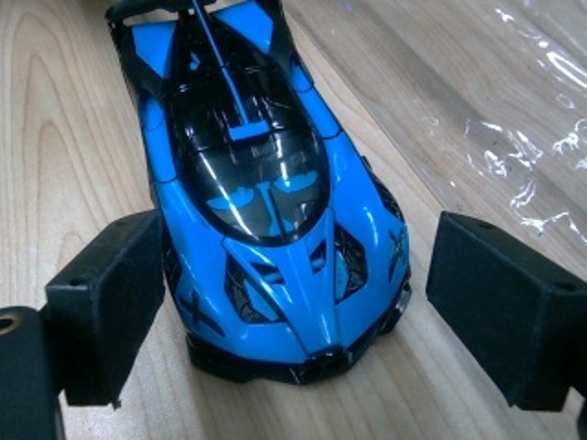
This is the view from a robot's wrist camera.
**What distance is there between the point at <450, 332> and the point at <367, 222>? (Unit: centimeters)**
4.3cm

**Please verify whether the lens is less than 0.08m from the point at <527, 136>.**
No

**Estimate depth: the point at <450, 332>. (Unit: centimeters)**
12.1cm

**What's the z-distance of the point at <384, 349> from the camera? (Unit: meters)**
0.117m

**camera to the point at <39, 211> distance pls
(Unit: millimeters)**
135mm

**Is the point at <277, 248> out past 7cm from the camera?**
Yes

